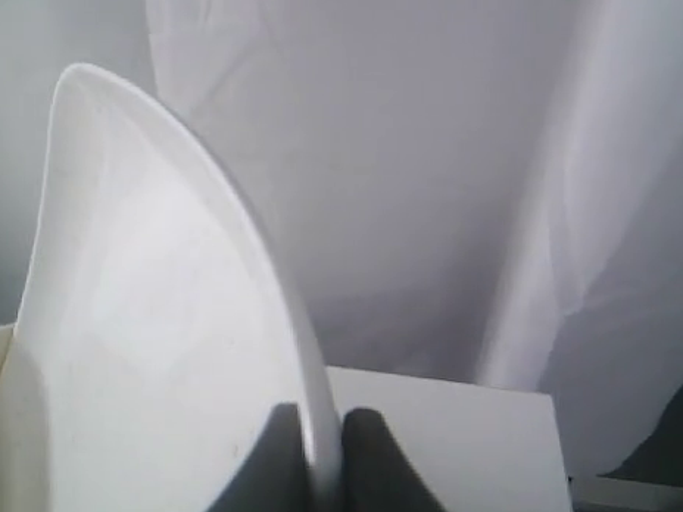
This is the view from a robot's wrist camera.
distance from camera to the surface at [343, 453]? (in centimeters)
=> Its depth is about 10.0 centimeters.
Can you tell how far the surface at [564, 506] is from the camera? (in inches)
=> Estimated at 17.2 inches.
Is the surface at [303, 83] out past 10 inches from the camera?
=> yes
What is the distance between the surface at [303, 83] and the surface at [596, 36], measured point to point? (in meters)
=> It comes to 0.166 meters.
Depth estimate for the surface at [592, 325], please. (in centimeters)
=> Approximately 53.0 centimeters.
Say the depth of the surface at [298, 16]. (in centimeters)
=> Depth: 40.2 centimeters.
